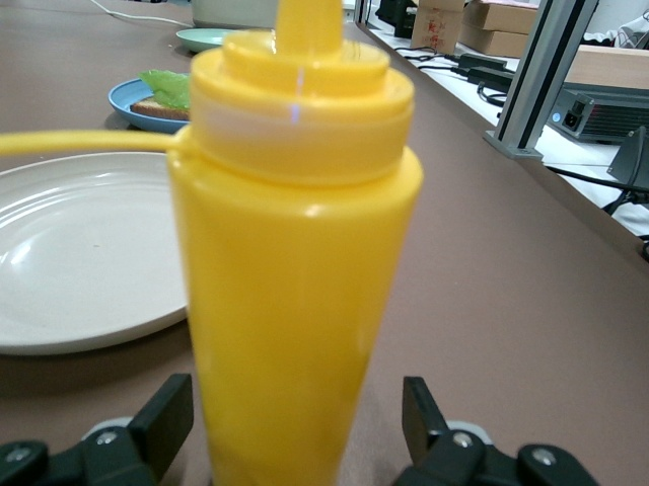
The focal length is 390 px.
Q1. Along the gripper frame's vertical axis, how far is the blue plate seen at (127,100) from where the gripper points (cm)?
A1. up: 19.0 centimetres

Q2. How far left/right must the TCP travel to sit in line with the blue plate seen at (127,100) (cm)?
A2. left: 21.4 centimetres

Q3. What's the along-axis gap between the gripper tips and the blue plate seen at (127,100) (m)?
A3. 0.306 metres

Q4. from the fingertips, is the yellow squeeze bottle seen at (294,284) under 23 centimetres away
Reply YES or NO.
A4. YES

